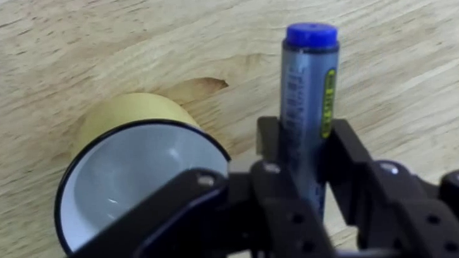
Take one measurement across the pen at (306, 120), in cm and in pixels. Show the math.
Physical size ≈ 1.7 cm
Edge pixels: (280, 118), (331, 123)
Apparent size = √((331 - 280)² + (123 - 118)²) = 51 px
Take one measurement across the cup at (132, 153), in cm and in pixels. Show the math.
Physical size ≈ 7.5 cm
Edge pixels: (57, 192), (195, 122)
Apparent size = √((195 - 57)² + (192 - 122)²) = 155 px
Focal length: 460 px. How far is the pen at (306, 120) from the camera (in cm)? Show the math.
Distance = focal length · physical size / apparent size = 460 · 1.7 / 51 = 15.3 cm
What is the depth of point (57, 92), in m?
0.299
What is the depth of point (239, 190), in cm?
12.6
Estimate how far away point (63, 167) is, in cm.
31.2
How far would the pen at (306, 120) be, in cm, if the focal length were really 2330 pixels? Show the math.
Distance = focal length · physical size / apparent size = 2330 · 1.7 / 51 = 77.7 cm
